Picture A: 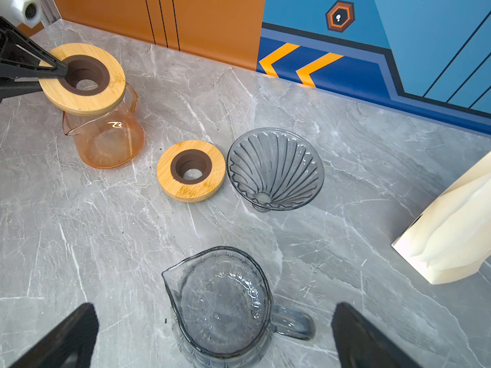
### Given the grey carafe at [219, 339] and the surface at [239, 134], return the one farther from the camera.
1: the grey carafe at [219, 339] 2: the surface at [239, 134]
2: the surface at [239, 134]

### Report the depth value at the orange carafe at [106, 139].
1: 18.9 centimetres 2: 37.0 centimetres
2: 37.0 centimetres

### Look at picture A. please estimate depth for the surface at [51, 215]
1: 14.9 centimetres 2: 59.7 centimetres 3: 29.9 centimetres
3: 29.9 centimetres

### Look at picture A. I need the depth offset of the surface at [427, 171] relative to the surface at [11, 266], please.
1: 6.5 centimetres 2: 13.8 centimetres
2: 13.8 centimetres

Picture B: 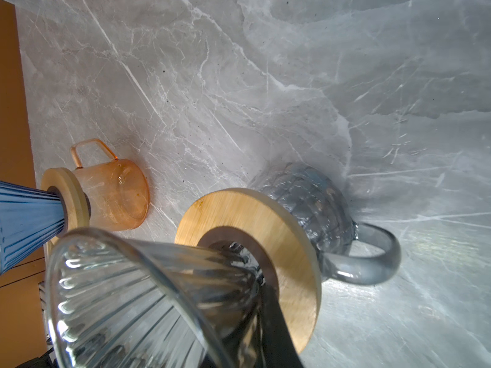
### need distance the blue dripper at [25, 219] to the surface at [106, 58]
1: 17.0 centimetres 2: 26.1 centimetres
2: 26.1 centimetres

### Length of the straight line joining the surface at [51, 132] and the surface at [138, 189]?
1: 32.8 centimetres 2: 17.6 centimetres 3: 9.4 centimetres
1: 32.8 centimetres

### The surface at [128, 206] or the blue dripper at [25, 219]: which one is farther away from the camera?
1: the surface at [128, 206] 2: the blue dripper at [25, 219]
1: the surface at [128, 206]

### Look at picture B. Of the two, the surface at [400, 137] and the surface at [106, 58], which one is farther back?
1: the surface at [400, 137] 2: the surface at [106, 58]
2: the surface at [106, 58]

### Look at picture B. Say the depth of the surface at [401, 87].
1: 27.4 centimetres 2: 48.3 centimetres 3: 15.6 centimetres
3: 15.6 centimetres

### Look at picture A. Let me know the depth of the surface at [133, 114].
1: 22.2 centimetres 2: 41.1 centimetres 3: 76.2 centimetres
2: 41.1 centimetres

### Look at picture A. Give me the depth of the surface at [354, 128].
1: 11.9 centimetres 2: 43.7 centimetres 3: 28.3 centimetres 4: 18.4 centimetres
2: 43.7 centimetres

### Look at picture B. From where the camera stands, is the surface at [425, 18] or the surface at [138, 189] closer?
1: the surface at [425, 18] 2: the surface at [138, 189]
1: the surface at [425, 18]

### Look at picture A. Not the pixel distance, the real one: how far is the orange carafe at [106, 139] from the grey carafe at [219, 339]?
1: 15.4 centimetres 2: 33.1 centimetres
2: 33.1 centimetres

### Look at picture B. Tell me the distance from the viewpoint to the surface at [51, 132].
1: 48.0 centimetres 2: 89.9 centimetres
1: 48.0 centimetres

